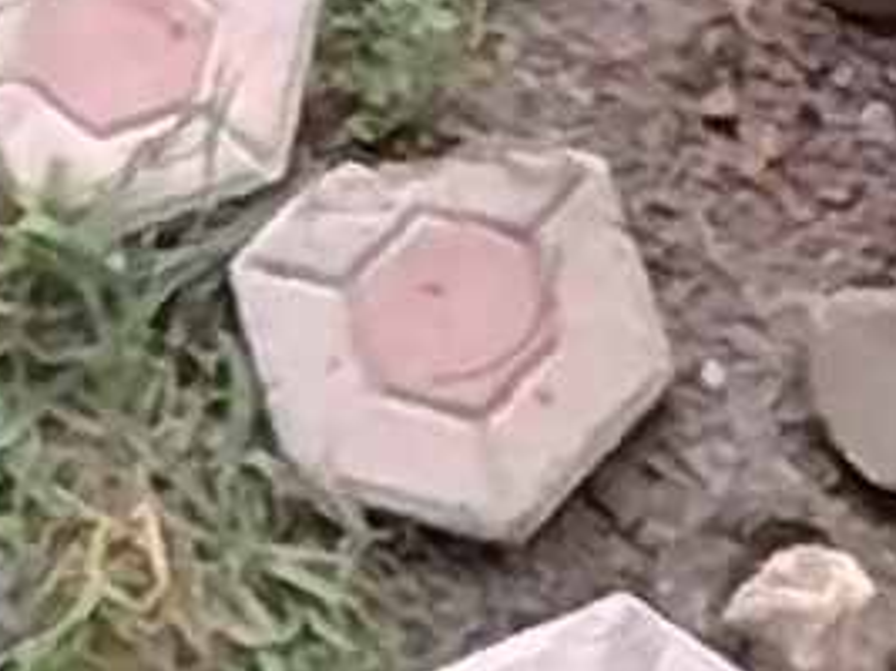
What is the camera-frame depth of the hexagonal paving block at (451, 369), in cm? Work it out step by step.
Edges: (246, 344), (670, 344)
True size across the line of sight ≈ 21.3 cm
Size in pixels = 670 - 246 = 424 px
Focal length ≈ 2400 px
Depth = focal length × true size / size in pixels = 2400 × 21.3 / 424 = 120.6 cm
